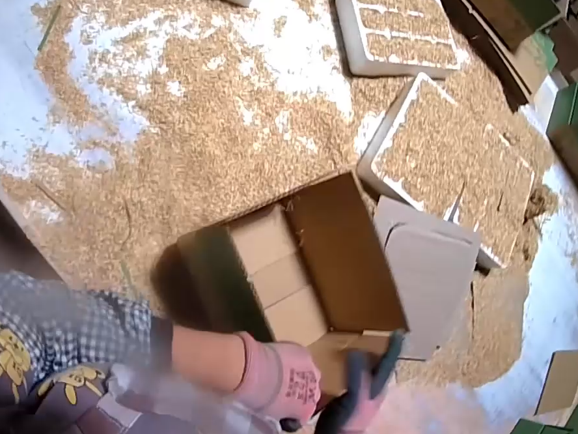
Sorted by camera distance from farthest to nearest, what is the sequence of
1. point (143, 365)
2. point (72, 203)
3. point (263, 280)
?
point (263, 280) > point (72, 203) > point (143, 365)

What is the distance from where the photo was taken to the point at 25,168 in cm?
52.8

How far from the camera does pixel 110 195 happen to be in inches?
21.80

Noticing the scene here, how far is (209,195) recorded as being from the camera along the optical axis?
605 mm

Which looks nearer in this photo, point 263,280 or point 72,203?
point 72,203

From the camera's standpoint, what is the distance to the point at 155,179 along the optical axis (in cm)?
58.5

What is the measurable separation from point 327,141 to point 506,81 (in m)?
0.52

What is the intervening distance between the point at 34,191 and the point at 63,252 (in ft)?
0.36

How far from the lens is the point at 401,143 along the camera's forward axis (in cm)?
66.1

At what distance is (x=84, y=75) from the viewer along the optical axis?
566 mm

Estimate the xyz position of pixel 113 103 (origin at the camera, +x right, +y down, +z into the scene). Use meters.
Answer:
(-0.281, -0.180, 0.580)

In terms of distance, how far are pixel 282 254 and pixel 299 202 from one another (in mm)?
94

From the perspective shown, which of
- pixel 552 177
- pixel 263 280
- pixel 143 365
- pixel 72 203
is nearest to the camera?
pixel 143 365

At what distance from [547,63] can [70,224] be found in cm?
116.2

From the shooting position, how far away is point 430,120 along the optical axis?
683mm

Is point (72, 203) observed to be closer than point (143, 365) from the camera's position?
No

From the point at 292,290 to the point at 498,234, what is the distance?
0.42 meters

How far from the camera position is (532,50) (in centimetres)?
81.7

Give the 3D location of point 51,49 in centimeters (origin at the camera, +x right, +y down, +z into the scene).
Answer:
(-39.6, -27.7, 54.2)

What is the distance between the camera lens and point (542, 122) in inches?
36.00

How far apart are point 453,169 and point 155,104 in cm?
53.5

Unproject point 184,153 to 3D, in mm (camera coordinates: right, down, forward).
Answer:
(-164, -99, 605)
